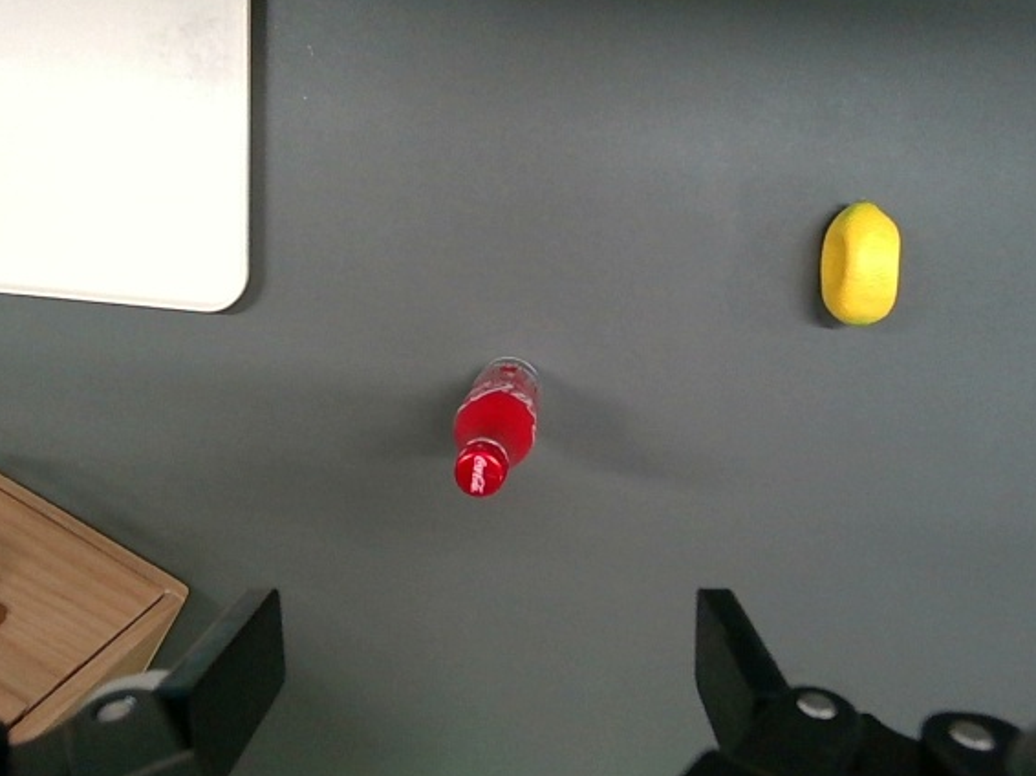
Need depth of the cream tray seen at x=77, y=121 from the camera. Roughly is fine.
541 mm

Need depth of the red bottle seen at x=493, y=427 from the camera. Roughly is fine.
417 mm

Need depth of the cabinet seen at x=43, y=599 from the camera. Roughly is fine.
523 mm

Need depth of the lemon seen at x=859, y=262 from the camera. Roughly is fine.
486 mm

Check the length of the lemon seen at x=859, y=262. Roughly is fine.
89 mm

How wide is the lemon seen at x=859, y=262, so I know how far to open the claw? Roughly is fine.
55 mm

